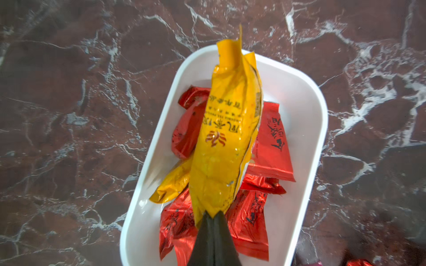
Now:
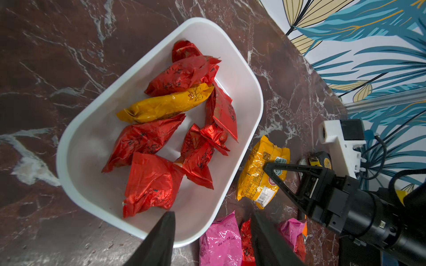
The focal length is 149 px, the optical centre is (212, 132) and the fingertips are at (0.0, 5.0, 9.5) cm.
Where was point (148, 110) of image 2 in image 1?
[171, 188]
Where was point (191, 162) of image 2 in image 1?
[236, 223]
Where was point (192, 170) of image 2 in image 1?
[239, 234]
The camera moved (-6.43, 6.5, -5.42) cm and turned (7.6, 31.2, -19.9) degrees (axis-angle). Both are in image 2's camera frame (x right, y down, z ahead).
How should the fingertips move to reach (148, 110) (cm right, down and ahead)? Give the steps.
Match in image 1: (171, 188)
Lens distortion: small
With the camera's turn undone = (171, 188) rotated by (-7.6, -31.2, 19.9) degrees = (11, 199)
Disparity in x = 11 − 148 = -137 px
Pixels from centre = 11 − 212 = -201 px
Depth = (focal length × move right − pixels from centre × move ahead) ÷ disparity = (149 × (-6.43) − (-201) × (-5.42)) ÷ (-137) = (-958.07 − 1089.42) ÷ (-137) = -2047.49 ÷ (-137) = 14.9 cm
Right of the camera ≈ -6.4 cm
Down from the camera ≈ -2.0 cm
Offset = (right, down, depth) − fingertips = (-6.4, -2.0, 14.9) − (0.0, 5.0, 9.5) = (-6.4, -7.0, 5.4) cm
Between the fingers? no
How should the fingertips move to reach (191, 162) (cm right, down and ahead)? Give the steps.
Match in image 1: (236, 223)
Lens distortion: small
With the camera's turn undone = (236, 223) rotated by (-7.6, -31.2, 19.9) degrees = (104, 256)
Disparity in y = 256 − 162 = 94 px
Pixels from centre = 256 − 132 = 124 px
Depth = (focal length × move down − pixels from centre × move ahead) ÷ disparity = (149 × 6.5 − 124 × (-5.42)) ÷ 94 = (968.5 − (-672.08)) ÷ 94 = 1640.58 ÷ 94 = 17.5 cm
Right of the camera ≈ -2.4 cm
Down from the camera ≈ 3.3 cm
Offset = (right, down, depth) − fingertips = (-2.4, 3.3, 17.5) − (0.0, 5.0, 9.5) = (-2.4, -1.7, 8.0) cm
Between the fingers? no
